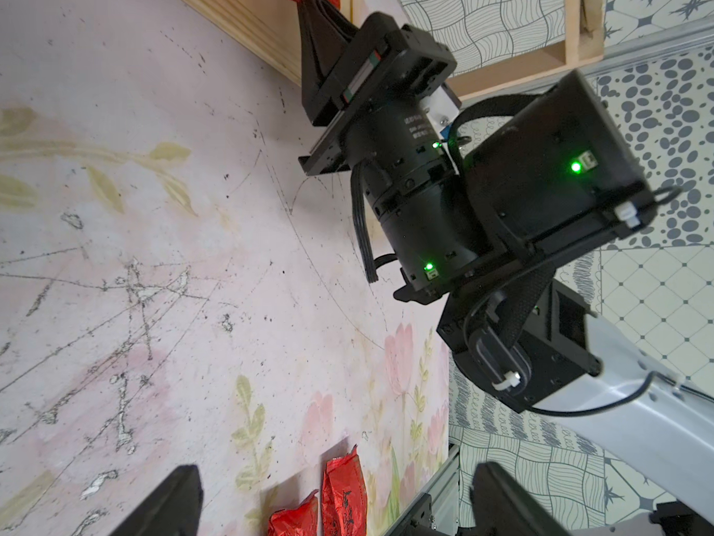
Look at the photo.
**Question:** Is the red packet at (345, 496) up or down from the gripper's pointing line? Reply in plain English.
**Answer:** It's down in the gripper's frame.

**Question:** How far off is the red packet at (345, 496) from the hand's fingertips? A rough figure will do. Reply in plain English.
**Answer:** approx 29 centimeters

